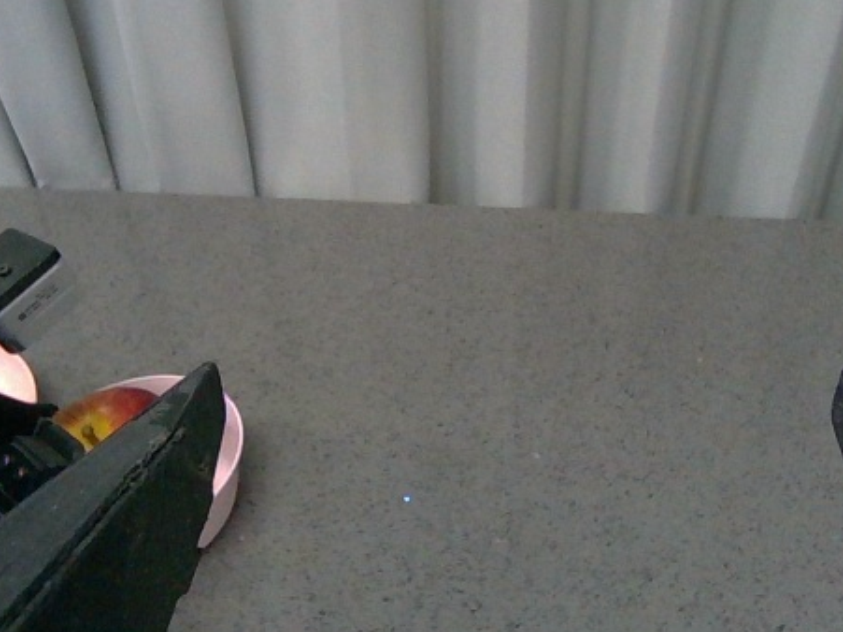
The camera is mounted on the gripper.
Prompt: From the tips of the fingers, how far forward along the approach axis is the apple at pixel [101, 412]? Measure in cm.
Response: Around 23 centimeters.

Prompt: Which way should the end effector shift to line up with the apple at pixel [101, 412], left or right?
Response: Left.

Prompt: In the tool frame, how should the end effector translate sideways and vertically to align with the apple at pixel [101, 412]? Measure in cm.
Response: 20 centimeters left and 23 centimeters down.

